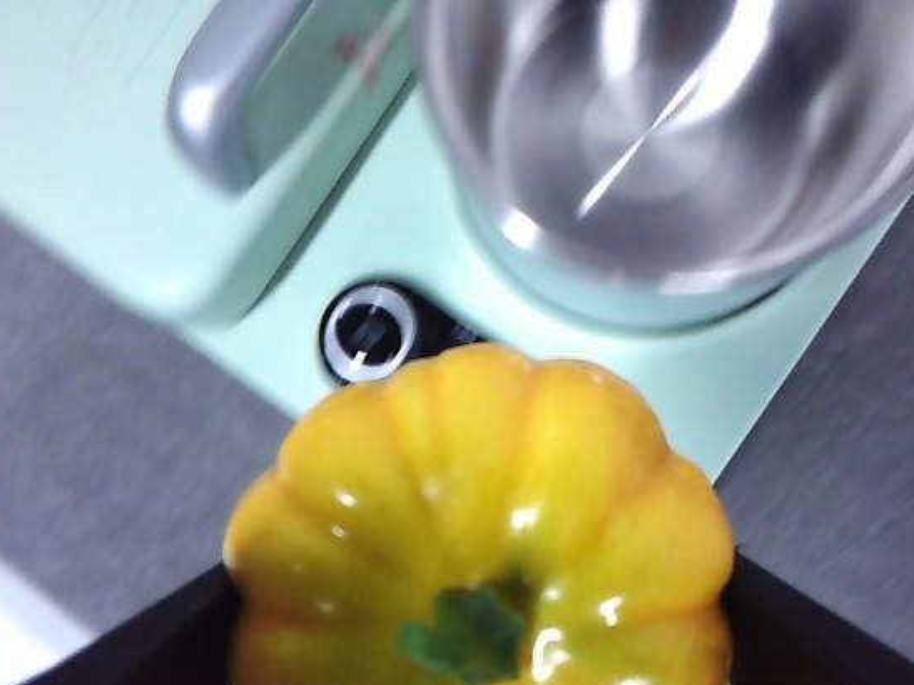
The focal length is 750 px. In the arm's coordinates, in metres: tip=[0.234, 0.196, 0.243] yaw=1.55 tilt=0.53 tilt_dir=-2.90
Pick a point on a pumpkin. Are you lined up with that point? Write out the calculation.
Pumpkin: pixel (482, 577)
Where the gripper would land: (483, 579)
Gap right in the image ≈ 0.003 m
Gap up in the image ≈ 0.003 m
Image right, in the arm's axes = (cos(yaw), sin(yaw)) = (cos(1.55), sin(1.55)) = (0.021, 1.000)
Image up, in the arm's axes = (-sin(yaw), cos(yaw)) = (-1.000, 0.021)
Move = gap right × image right + gap up × image up = 0.003 × (0.021, 1.000) + 0.003 × (-1.000, 0.021) = (-0.003, 0.003) m
Goal = tip + move = (0.234, 0.196) + (-0.003, 0.003) = (0.231, 0.199) m
Length of the move = √((-0.003)² + 0.003²) = 0.004 m
Lined up (within 0.02 m)? 0.004 < 0.02, so yes
